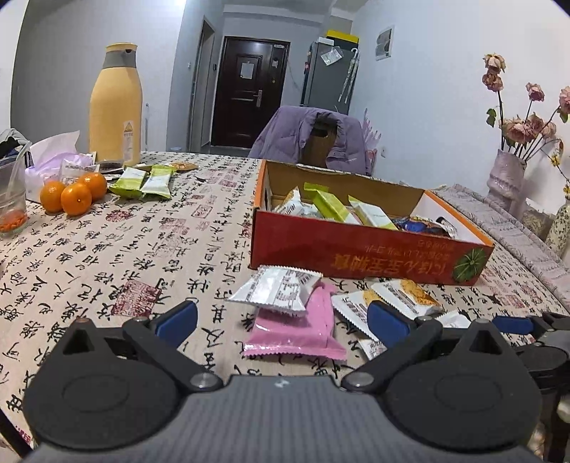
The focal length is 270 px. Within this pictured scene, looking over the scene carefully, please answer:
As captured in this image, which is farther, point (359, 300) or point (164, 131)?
point (164, 131)

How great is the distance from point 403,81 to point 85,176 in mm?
2020

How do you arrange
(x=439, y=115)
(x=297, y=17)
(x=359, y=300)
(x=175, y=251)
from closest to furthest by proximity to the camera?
1. (x=359, y=300)
2. (x=175, y=251)
3. (x=439, y=115)
4. (x=297, y=17)

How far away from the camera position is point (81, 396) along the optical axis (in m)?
0.040

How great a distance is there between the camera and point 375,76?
2072mm

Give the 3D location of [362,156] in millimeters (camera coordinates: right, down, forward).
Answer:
(400, -412, 1272)

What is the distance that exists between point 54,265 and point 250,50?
189.59 inches

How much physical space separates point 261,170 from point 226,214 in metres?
0.084

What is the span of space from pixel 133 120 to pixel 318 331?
588mm

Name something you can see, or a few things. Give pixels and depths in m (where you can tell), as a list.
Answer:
- plastic bag [55,160]
- pink packet [296,328]: 0.188 m
- red cardboard box [356,246]: 0.266 m
- purple jacket [285,136]: 1.218 m
- cup [11,199]
- tall yellow flask [116,103]: 0.442 m

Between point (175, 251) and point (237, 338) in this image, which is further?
point (175, 251)

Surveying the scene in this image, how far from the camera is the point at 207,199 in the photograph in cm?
43.0

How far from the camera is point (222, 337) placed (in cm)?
19.5

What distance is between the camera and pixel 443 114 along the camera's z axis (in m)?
1.166

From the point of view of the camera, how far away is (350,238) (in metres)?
0.262

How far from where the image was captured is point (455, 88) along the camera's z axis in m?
1.024

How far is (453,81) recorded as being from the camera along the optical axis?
3.378 feet

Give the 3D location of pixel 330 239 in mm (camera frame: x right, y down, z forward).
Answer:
(47, 2, 262)
